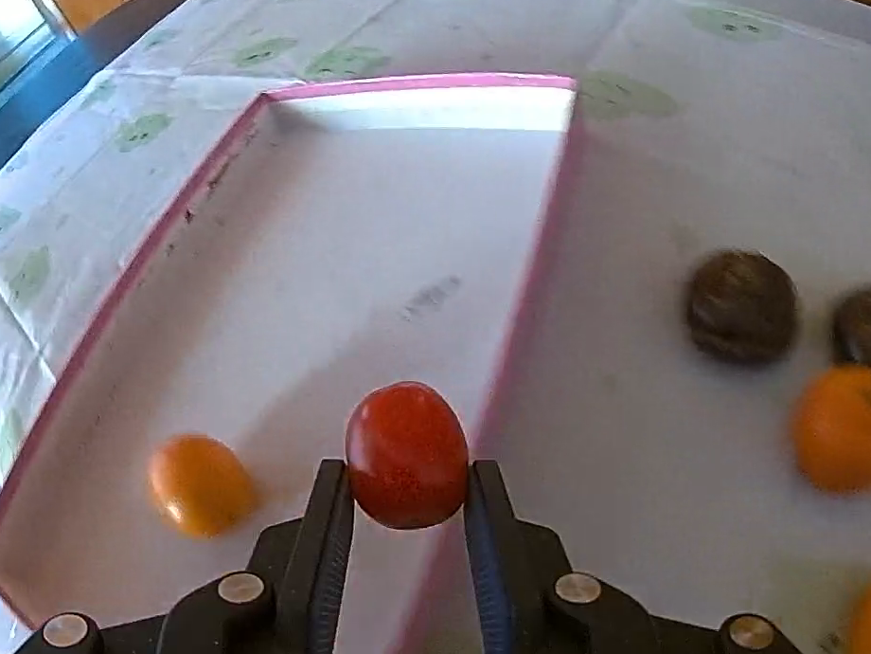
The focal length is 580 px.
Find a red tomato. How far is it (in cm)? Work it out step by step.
Location: (408, 454)
Opposite edges: (394, 383), (420, 529)
Apparent span = √((420 − 394)² + (529 − 383)²) = 148 px
Real span ≈ 3.1 cm
Distance from the camera = focal length × real span ÷ apparent span = 580 × 3.1 ÷ 148 = 12.1 cm
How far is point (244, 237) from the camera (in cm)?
28.9
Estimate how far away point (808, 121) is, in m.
0.231
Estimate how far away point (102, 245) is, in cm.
34.2
